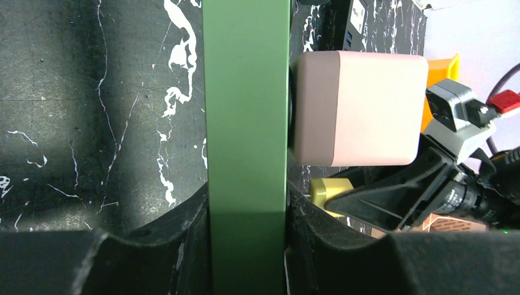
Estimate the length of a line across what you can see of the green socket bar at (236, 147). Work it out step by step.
True size ≈ 2.7 cm
Opposite edges: (207, 147), (286, 147)
Size in the image = 286 − 207 = 79 px
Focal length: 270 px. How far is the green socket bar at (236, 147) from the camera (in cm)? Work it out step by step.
Depth = focal length × true size / size in the image = 270 × 2.7 / 79 = 9.2 cm
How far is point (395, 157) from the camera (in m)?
0.103
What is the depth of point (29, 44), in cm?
13.2
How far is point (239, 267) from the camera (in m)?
0.100
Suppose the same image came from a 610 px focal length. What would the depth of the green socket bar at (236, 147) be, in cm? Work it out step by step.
Depth = focal length × true size / size in the image = 610 × 2.7 / 79 = 20.8 cm
